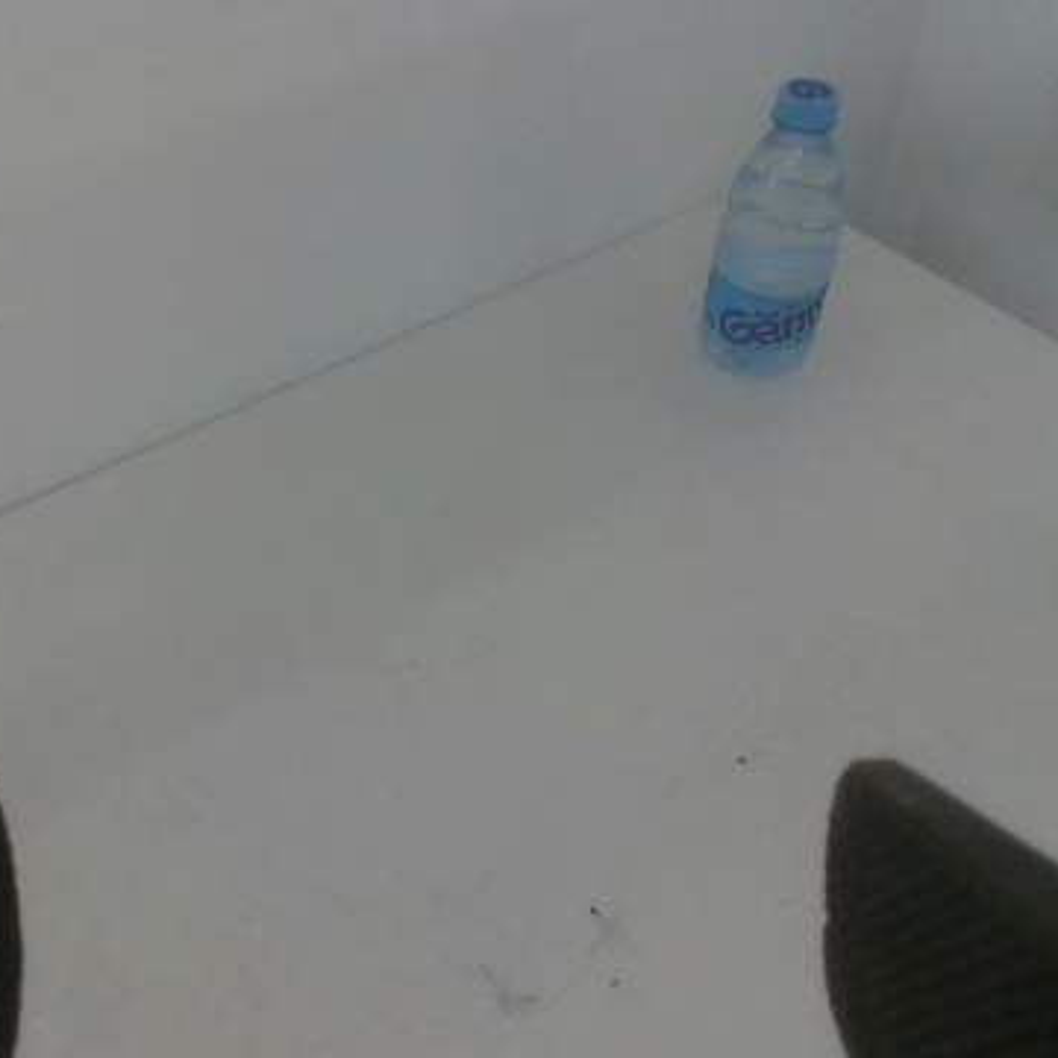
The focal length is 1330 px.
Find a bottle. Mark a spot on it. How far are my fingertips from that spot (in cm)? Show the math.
Where the fingertips would meet: at (423, 875), depth ≈ 11.9 cm
Bottle: at (774, 251), depth ≈ 70.2 cm
Forward = object depth - fingertip depth = 70.2 - 11.9 = 58.3 cm
Right of the fingertips ≈ 20.4 cm
Down from the fingertips ≈ -17.7 cm
Distance = √(forward² + right² + down²) = √(58.3² + 20.4² + (-17.7)²) = 64.3 cm
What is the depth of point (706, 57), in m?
0.823
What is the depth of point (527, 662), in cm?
62.5
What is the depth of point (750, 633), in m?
0.626
